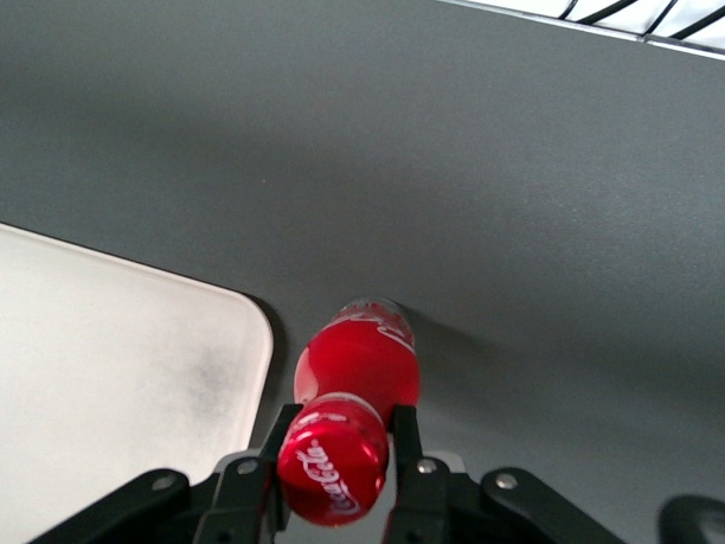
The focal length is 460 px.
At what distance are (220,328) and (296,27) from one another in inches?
7.66

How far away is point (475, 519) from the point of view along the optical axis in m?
0.096

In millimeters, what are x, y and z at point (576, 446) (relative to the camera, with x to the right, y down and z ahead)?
(132, 108, 277)

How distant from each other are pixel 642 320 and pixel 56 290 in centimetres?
37.4

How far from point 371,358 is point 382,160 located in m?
0.157

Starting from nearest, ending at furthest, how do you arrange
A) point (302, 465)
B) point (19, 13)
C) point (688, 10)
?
point (302, 465) < point (688, 10) < point (19, 13)

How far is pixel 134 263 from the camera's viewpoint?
297 millimetres

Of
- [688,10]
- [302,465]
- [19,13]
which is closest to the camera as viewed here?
[302,465]

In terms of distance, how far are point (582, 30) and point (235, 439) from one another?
1.087 feet

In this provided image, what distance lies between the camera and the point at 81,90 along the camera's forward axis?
0.296 meters

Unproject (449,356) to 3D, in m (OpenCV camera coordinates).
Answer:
(0.054, 0.052, 0.282)

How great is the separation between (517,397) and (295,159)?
7.94 inches

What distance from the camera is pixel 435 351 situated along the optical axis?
0.928 ft

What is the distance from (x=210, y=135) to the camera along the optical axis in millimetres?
290

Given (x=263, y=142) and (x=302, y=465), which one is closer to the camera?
(x=302, y=465)

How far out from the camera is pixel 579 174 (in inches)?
10.64

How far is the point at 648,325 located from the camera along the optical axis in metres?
0.270

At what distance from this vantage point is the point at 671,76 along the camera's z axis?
0.864 feet

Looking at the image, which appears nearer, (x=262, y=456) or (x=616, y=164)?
(x=262, y=456)

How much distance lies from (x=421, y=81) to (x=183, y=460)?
0.939ft

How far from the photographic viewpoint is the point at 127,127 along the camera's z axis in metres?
0.294

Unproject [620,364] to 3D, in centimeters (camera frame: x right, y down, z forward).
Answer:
(15.7, 5.6, 27.3)

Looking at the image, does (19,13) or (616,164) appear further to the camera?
(19,13)
